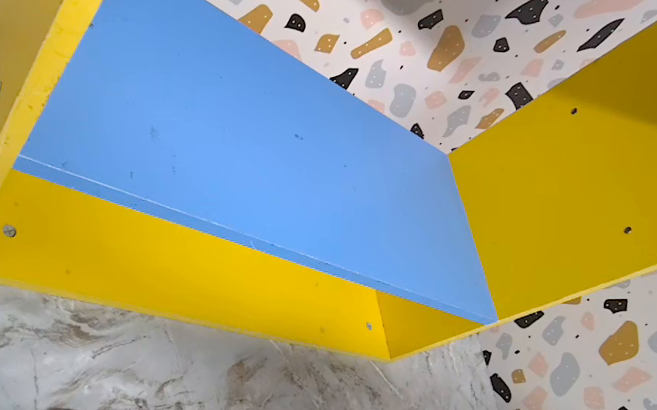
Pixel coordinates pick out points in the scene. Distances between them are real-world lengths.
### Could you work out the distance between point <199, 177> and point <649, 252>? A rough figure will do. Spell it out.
three hundred ninety-seven millimetres

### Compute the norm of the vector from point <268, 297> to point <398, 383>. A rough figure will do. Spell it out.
two hundred twenty-two millimetres

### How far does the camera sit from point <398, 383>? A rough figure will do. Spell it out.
six hundred thirty-seven millimetres

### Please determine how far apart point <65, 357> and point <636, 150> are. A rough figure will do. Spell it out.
five hundred seventeen millimetres

